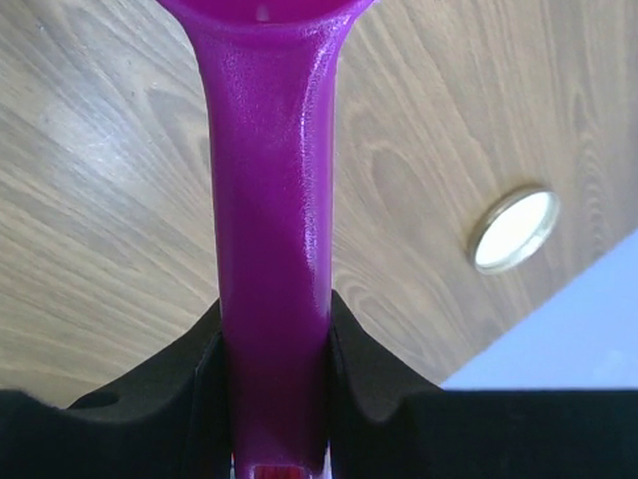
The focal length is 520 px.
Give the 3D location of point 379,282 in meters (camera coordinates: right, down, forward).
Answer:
(0.046, 0.033, 0.397)

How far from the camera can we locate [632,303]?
0.579m

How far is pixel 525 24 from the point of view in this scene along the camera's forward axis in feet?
0.979

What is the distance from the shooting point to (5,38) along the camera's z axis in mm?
179

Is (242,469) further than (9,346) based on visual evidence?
No

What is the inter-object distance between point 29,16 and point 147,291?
156mm

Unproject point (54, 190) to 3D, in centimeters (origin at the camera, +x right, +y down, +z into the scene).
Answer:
(-11.8, -2.2, 22.5)

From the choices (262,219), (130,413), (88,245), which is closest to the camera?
(130,413)

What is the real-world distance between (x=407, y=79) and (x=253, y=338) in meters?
0.217

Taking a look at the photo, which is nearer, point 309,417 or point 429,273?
point 309,417

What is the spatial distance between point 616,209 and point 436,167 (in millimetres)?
282

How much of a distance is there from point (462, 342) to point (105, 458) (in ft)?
1.754

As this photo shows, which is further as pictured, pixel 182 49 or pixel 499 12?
pixel 499 12

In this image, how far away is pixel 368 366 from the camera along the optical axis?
0.090 metres

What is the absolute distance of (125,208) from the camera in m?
0.248

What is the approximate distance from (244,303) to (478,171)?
301mm

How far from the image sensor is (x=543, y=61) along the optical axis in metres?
0.326

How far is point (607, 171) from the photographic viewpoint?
46.0cm

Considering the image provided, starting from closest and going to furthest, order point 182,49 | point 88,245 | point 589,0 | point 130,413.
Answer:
1. point 130,413
2. point 182,49
3. point 88,245
4. point 589,0

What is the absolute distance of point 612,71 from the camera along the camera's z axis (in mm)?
369

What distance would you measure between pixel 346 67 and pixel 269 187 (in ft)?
0.605

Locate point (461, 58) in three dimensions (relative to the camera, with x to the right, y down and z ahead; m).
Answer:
(0.080, -0.102, 0.291)

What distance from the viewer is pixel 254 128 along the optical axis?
0.291 feet
